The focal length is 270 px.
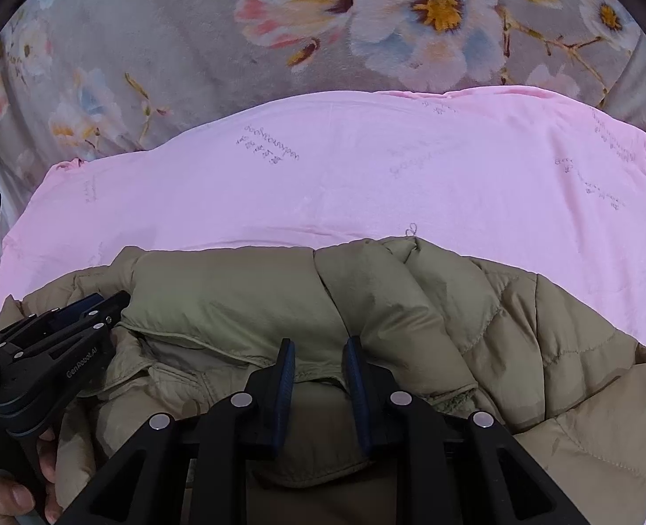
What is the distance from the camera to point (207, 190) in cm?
24.2

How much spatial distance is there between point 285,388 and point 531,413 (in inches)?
3.65

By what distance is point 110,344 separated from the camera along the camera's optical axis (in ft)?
0.366

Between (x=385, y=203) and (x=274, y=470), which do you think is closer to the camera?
(x=274, y=470)

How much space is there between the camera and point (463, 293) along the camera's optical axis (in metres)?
0.103

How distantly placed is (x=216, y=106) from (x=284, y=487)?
0.461 meters

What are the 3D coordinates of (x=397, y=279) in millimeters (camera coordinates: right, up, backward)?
(30, -7, -108)

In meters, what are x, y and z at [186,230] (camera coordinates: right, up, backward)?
(-0.119, 0.030, -0.217)

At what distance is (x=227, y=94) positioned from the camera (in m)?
0.342

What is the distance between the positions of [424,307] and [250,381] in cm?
7.0

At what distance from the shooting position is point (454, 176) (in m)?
0.188

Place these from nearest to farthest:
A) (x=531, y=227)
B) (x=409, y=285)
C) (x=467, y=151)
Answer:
(x=409, y=285) → (x=531, y=227) → (x=467, y=151)

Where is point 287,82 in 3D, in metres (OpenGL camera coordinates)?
(-0.050, 0.260, -0.330)

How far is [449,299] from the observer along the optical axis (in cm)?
10.4

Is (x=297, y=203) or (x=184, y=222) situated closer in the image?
(x=297, y=203)

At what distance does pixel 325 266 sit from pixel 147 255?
0.126 m

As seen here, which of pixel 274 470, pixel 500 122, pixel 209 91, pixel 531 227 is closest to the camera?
pixel 274 470

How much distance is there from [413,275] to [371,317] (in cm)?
2.7

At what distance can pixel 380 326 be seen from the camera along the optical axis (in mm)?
102

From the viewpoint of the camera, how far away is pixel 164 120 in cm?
37.0

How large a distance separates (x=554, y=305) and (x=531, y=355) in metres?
0.029

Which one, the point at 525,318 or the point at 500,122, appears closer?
the point at 525,318

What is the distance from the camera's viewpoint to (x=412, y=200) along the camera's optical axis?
178 millimetres
